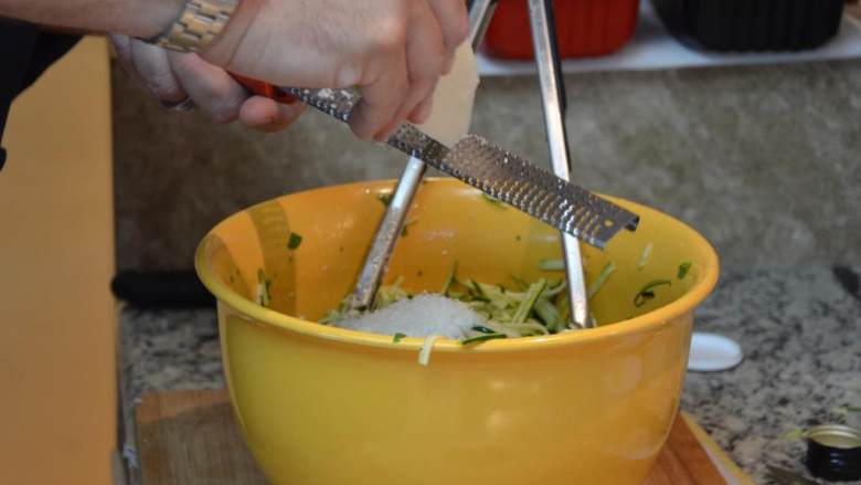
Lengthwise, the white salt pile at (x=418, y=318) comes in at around 85 mm.
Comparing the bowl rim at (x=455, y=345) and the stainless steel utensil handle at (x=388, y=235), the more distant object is the stainless steel utensil handle.
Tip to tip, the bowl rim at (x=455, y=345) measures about 265 mm.
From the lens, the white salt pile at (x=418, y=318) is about 1116 mm away.
